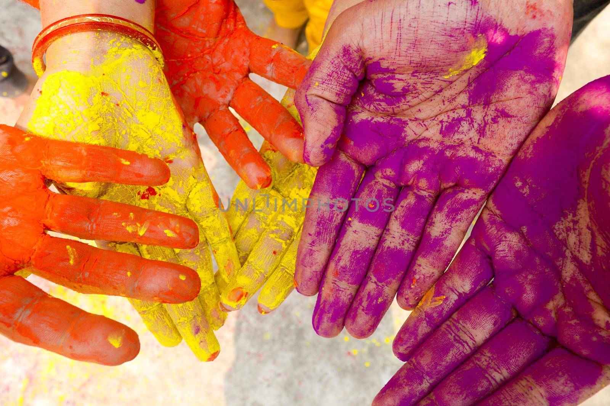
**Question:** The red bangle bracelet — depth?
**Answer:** approximately 0.284 meters

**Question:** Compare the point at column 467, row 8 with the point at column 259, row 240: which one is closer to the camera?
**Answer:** the point at column 467, row 8

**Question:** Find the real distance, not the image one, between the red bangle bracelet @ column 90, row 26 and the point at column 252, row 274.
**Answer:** approximately 0.171 meters

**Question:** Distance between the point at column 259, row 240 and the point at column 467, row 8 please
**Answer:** approximately 0.182 meters

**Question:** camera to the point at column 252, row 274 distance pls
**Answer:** approximately 0.315 meters

